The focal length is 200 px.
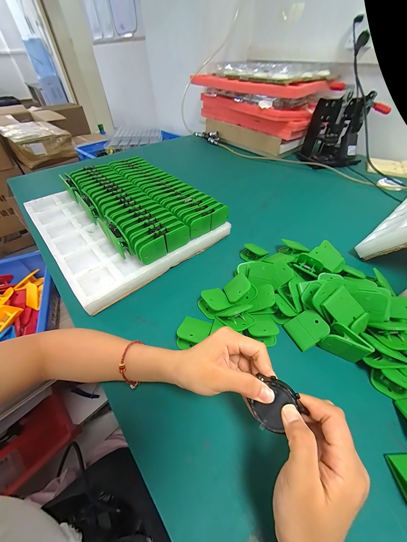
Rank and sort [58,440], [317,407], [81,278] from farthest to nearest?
[58,440], [81,278], [317,407]

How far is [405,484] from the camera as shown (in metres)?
0.214

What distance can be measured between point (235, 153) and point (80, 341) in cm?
89.6

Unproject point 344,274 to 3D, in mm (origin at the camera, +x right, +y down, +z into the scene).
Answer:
(281, 7, 402)

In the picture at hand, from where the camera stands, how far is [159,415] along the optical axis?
26.1 cm

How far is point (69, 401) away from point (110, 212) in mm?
551

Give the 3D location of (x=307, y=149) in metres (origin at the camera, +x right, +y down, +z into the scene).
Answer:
(0.418, -0.490, 0.816)

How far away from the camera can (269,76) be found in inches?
28.23

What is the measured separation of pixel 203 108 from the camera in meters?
0.960

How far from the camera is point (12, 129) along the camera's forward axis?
130.0 cm

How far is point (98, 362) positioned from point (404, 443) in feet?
1.250

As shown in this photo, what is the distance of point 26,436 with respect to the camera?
523mm

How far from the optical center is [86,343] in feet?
0.858

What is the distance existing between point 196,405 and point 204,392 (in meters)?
0.078

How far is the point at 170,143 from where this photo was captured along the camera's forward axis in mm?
922

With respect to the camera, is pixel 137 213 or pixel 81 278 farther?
pixel 137 213

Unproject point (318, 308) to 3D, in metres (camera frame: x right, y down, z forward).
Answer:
(0.178, 0.057, 0.313)

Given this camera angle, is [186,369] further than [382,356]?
No

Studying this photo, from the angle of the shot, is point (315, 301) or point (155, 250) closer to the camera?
point (315, 301)

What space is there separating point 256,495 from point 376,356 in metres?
0.237

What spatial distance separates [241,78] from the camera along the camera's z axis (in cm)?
78.5

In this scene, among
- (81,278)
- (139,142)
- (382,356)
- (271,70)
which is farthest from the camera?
(139,142)

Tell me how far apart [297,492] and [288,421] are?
42 millimetres
